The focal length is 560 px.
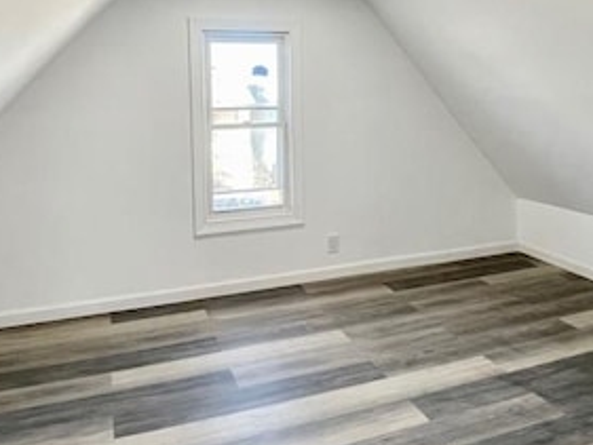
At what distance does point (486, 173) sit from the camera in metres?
4.63

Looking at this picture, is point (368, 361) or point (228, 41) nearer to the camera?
point (368, 361)

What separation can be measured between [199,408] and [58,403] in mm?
668

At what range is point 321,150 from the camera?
13.3ft

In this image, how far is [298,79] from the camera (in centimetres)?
385

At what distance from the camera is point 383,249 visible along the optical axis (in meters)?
4.41

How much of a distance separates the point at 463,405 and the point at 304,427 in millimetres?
721

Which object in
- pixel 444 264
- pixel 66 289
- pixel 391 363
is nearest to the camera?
pixel 391 363

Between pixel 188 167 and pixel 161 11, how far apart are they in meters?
1.04

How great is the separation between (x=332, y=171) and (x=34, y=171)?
198 cm

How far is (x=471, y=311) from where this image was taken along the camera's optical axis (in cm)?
368

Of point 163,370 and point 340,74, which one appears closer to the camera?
point 163,370

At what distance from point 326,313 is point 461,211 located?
1.62 m

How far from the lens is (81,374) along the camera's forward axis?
9.96 ft

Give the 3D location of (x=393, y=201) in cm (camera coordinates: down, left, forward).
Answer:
(-19, -76, 435)

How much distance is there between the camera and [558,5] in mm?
2455

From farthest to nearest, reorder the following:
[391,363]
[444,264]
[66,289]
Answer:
[444,264], [66,289], [391,363]

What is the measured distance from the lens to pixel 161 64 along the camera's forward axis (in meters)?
3.54

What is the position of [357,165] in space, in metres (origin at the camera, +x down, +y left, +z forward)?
(-0.45, -0.46, 4.17)

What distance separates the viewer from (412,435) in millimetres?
2472

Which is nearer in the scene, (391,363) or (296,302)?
(391,363)

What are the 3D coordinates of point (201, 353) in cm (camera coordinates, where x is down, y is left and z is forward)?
(68, 51, 322)

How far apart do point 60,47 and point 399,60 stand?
239cm
